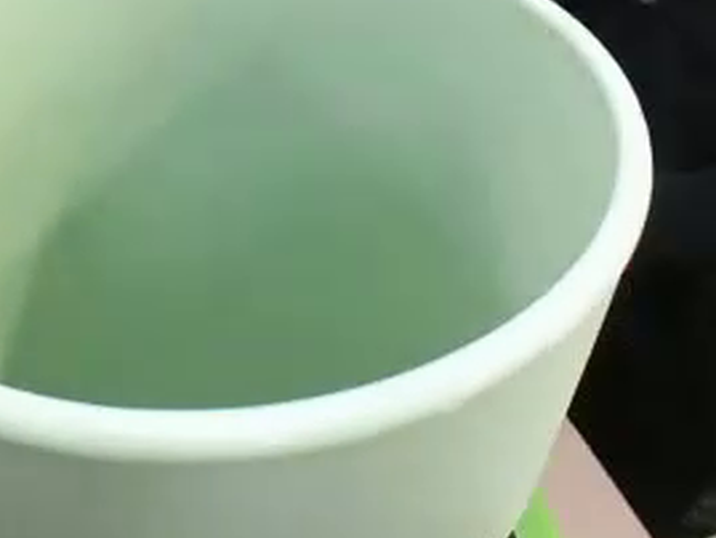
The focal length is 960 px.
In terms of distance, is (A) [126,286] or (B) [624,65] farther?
(B) [624,65]

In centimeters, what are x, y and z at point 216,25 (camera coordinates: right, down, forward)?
(-1.8, -3.1, 11.9)

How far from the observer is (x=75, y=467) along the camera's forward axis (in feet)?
0.199

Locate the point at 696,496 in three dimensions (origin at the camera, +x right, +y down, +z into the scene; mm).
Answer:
(295, 196, 789)

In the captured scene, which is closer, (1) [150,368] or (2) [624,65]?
(1) [150,368]

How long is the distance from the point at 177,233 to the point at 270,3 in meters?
0.036

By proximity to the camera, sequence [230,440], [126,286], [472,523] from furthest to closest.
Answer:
[126,286] → [472,523] → [230,440]

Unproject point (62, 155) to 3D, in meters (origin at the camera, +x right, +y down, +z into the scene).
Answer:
(-0.038, -0.014, 0.120)

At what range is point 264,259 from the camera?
0.139m

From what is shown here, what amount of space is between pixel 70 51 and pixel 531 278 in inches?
2.42

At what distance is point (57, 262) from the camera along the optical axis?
0.128m

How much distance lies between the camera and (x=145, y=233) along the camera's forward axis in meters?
0.133

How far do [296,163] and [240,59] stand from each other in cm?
1.6

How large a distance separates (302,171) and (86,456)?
76mm

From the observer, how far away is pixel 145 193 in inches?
5.11

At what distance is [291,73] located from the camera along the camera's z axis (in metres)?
0.123

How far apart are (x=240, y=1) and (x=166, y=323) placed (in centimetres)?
5.1

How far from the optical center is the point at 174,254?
0.137 meters

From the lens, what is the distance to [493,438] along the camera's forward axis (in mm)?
72

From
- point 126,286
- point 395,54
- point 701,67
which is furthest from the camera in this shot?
point 701,67

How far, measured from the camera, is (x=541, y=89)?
0.100 meters

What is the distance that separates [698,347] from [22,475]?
682 mm

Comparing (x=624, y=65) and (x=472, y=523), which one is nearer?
(x=472, y=523)
